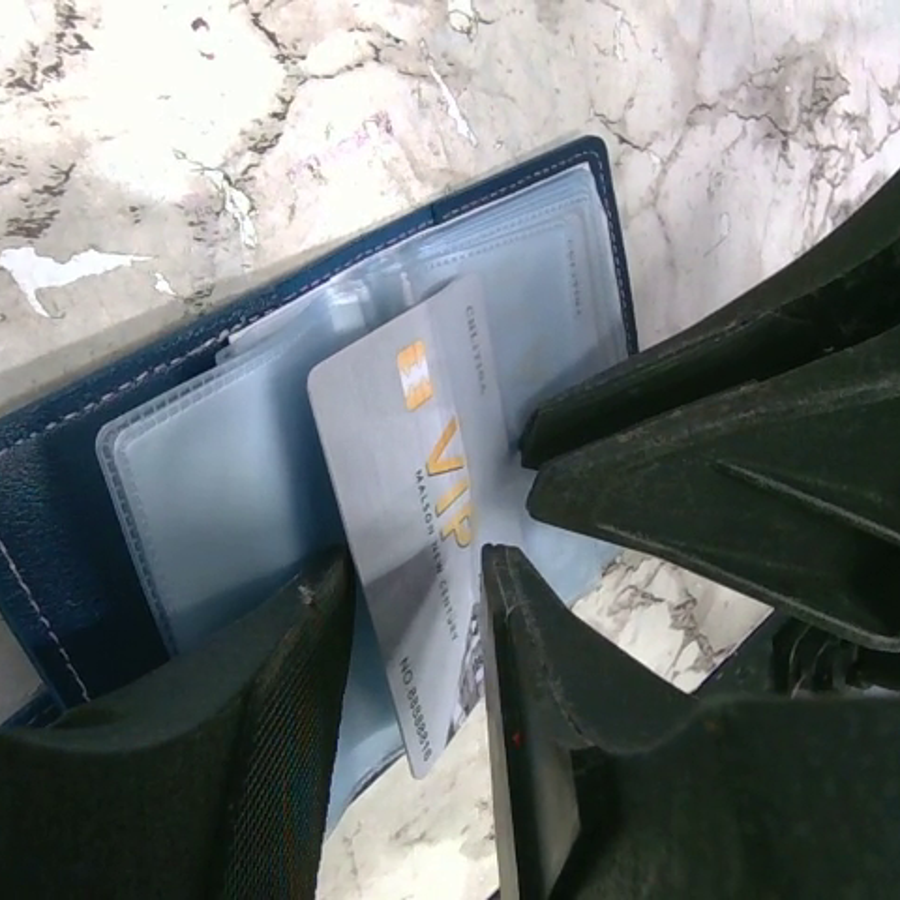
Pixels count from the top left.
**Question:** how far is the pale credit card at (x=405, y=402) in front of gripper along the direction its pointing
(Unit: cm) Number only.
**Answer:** 1.9

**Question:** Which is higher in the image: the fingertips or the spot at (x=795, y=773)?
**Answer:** the fingertips

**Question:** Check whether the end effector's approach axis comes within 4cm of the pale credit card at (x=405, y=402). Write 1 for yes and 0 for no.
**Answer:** 1

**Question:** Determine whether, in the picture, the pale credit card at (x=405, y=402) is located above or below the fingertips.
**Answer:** above

